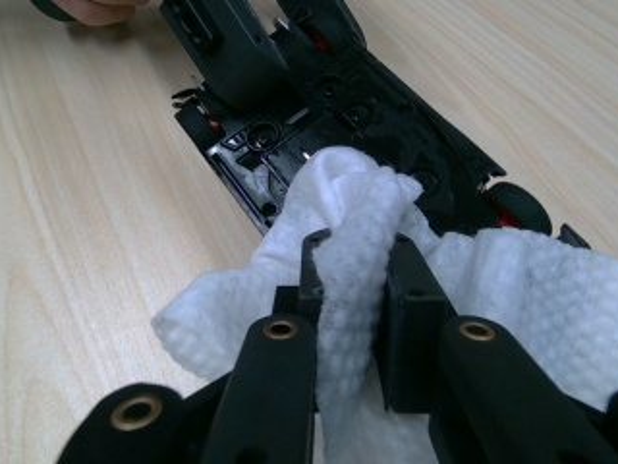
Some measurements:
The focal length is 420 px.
Of point (313, 290) and point (597, 76), the more distant from the viewpoint is point (597, 76).
Point (327, 78) has a depth from the camera of 145 mm.
The crumpled white wipe @ (338, 194) and point (578, 252) are 51 mm apart.
The distance between the lens and the crumpled white wipe @ (338, 194) is 90 mm.
Relative to the camera, point (578, 252) sits at a depth of 85 mm.
